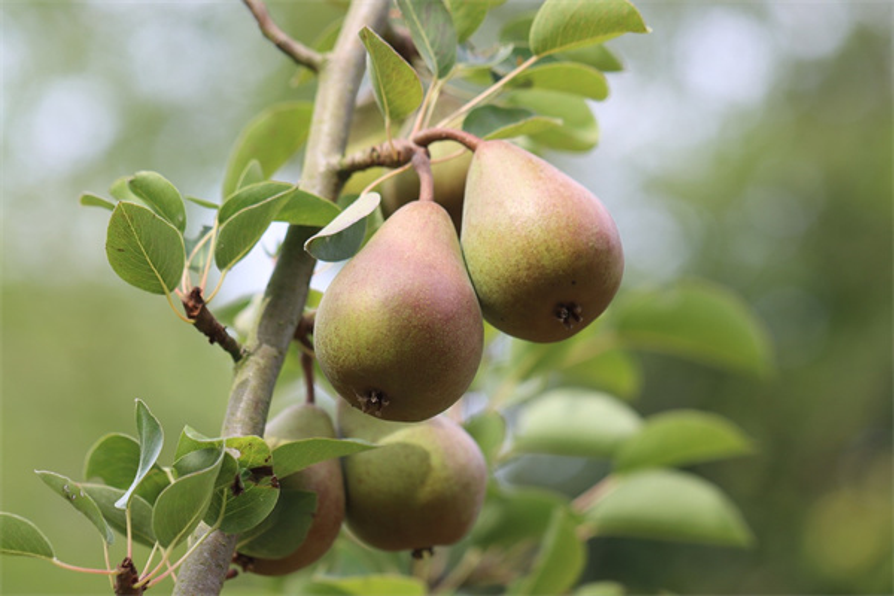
1. What is the real-world size of the leaf stem near (487, 91) at its longest?
Around 5.3 cm
2. Measure longest side of the brown branch near (210, 324).
Around 3.2 cm
3. Quick check: the pear near (403, 319) wider than 10 cm? (yes/no)
No
